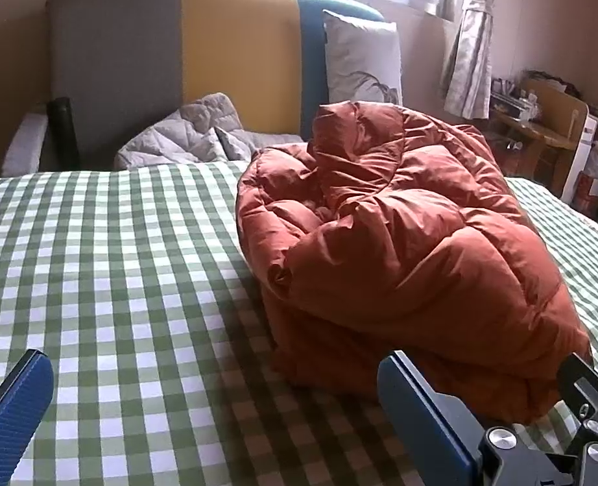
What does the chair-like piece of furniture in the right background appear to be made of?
It appears to be made of wood.
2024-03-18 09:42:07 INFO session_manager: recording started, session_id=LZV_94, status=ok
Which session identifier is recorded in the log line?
The session identifier recorded in the log line is LZV_94.
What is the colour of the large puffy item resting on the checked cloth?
Rust orange
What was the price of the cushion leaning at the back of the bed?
The price of the cushion cannot be determined from the photo.
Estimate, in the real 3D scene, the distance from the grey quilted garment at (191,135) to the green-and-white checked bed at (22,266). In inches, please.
27.6 inches.
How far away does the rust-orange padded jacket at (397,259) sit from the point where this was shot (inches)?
7.5 inches.
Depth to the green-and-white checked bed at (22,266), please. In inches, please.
12.5 inches.
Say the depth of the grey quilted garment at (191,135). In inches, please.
37.6 inches.
